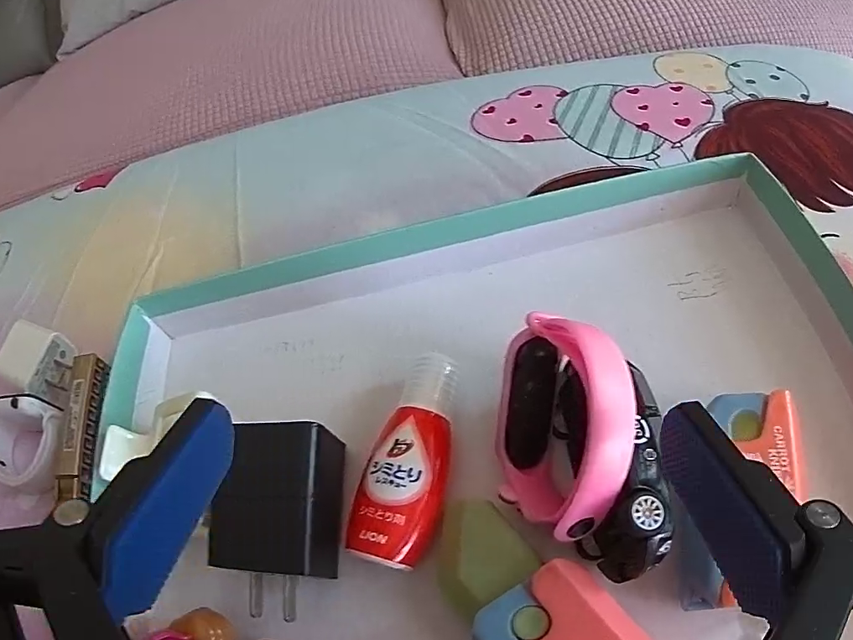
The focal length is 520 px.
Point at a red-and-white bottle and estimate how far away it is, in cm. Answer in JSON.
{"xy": [402, 487], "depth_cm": 14.7}
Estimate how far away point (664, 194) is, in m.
0.21
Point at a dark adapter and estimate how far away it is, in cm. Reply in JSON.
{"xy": [276, 510], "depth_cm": 14.0}
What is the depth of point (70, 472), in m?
0.17
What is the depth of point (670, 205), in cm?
21.3
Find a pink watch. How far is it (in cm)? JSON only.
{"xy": [551, 340], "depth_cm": 14.7}
